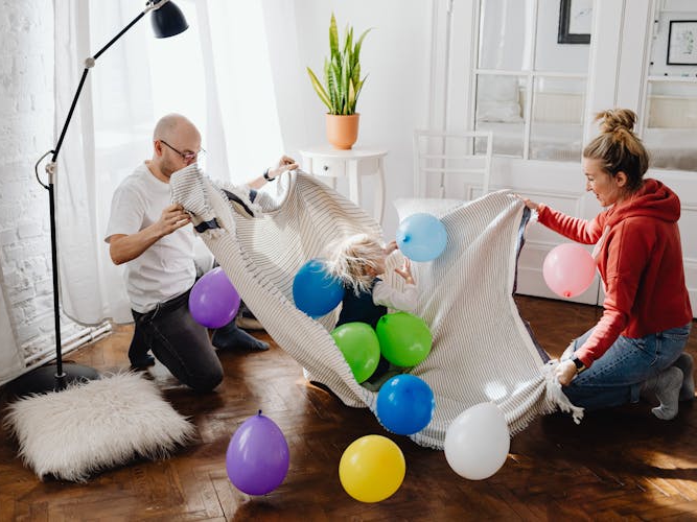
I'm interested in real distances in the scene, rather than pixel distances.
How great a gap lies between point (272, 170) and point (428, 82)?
154 cm

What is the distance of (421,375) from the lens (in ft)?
9.63

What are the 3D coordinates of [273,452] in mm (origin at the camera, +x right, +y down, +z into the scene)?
(-212, 539, 2278)

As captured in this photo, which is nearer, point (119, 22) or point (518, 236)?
point (518, 236)

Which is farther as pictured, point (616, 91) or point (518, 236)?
point (616, 91)

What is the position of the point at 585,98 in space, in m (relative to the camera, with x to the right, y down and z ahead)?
(1.17, -0.80, 4.01)

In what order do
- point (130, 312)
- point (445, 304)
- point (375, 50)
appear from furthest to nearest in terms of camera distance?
point (375, 50), point (130, 312), point (445, 304)

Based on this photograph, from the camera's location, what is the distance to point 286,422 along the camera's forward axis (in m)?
2.87

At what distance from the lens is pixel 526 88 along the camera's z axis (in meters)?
4.13

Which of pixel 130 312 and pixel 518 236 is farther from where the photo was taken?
pixel 130 312

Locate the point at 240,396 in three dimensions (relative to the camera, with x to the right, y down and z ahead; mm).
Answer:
(-410, 515, 3080)

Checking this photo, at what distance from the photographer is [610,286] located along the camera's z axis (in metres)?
2.59

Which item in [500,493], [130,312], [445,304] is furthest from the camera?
[130,312]

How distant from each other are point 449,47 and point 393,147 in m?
0.65

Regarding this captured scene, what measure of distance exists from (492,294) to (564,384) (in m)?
0.43

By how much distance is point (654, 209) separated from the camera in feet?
8.60

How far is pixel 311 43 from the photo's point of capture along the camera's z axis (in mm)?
4665

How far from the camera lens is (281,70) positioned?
4452 mm

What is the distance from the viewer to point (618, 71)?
3.88 m

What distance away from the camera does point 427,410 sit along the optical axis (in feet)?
8.21

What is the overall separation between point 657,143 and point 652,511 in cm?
209

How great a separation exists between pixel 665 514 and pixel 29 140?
2652 millimetres

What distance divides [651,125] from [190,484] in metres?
2.74
